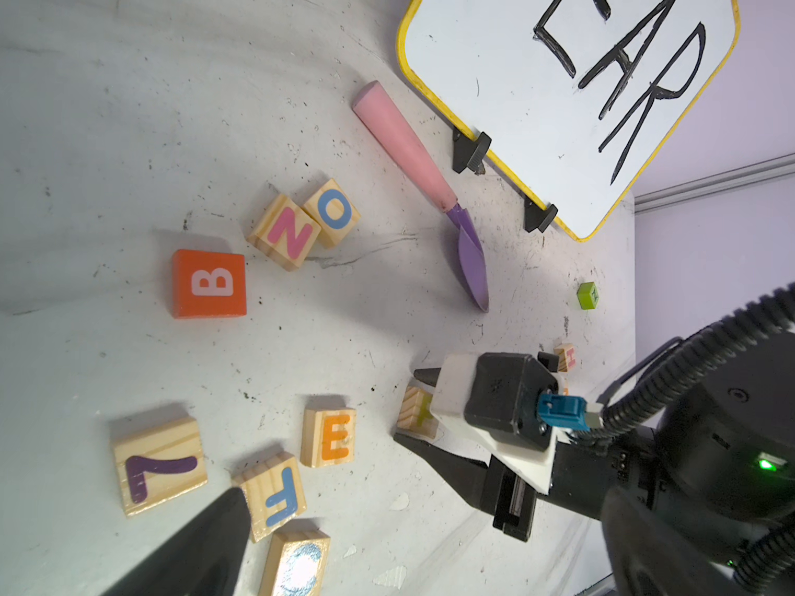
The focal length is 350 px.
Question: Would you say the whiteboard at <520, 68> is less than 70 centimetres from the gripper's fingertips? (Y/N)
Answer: Y

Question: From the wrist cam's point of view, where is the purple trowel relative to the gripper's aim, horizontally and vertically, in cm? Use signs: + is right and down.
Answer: (-3.9, -9.5)

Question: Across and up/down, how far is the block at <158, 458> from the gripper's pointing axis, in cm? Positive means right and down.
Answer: (-11.8, 3.4)

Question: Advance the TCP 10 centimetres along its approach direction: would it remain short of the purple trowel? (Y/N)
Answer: Y

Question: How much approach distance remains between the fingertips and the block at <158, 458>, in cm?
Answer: 4.6

